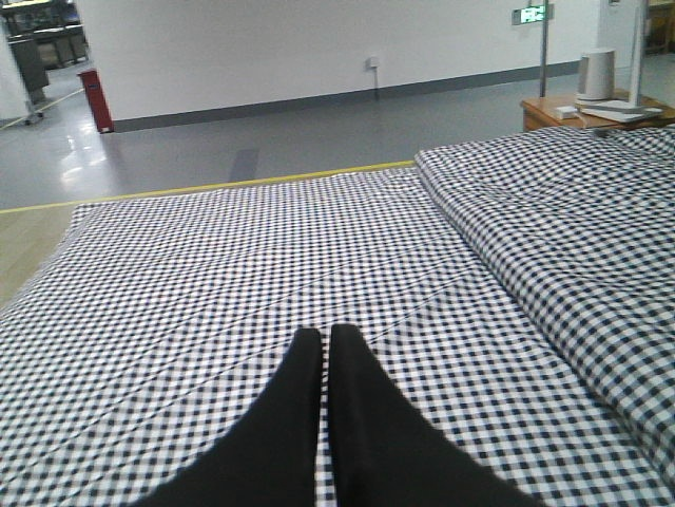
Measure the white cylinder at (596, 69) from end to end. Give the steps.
Real size ≈ 17.6 cm
Edges: (595, 99), (597, 48)
Size in the image = sqrt((597 - 595)^2 + (99 - 48)^2) = 51 px
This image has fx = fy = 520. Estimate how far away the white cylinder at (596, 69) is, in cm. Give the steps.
Depth = focal length * real size / size in the image = 520 * 17.6 / 51 = 179.5 cm
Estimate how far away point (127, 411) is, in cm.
75.7
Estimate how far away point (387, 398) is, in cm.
8.6
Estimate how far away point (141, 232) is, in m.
1.37
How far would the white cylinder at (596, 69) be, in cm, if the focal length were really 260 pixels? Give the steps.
Depth = focal length * real size / size in the image = 260 * 17.6 / 51 = 89.7 cm
